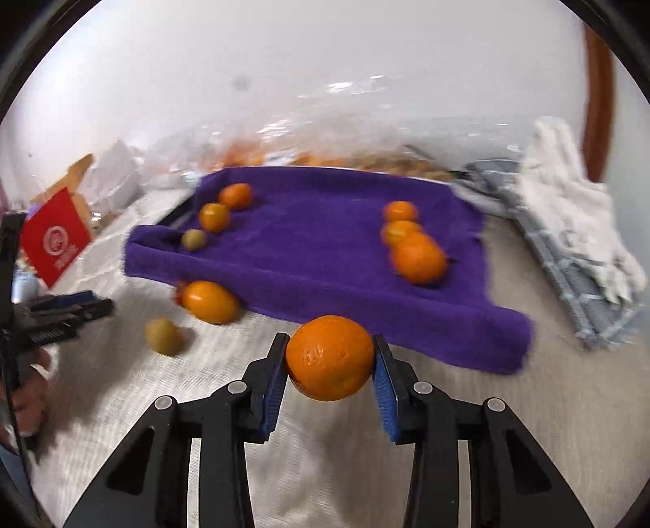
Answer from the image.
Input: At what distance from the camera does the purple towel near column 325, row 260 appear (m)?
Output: about 0.222 meters
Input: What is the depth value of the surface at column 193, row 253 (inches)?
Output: about 9.2 inches
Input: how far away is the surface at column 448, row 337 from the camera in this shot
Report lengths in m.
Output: about 0.144 meters
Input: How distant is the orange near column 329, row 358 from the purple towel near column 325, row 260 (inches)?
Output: about 5.4 inches
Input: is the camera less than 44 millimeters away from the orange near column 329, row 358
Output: no
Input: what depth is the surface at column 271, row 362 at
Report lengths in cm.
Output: about 9.1 centimeters
